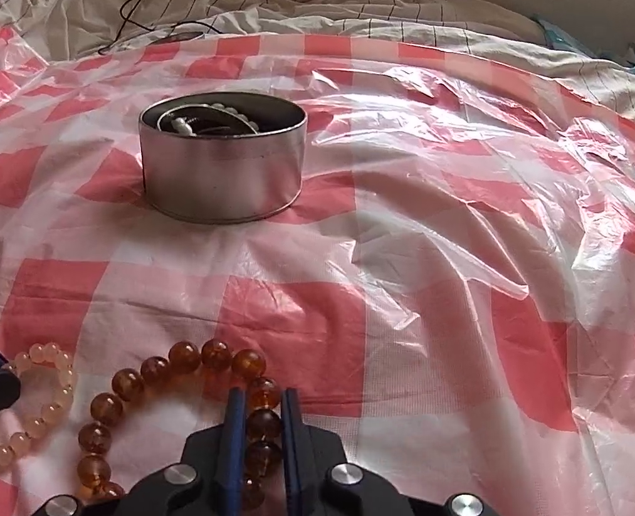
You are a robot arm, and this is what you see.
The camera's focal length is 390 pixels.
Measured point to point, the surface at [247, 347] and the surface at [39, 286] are 10.7 cm apart.
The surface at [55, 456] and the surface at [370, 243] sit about 15.9 cm from each other.
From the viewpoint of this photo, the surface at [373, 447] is 11.0 cm away.
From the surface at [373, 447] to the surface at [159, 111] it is 21.9 cm.
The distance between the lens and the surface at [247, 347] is 13.3 cm.
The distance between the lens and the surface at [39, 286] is 14.6 cm.
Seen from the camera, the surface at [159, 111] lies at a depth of 21.6 cm.
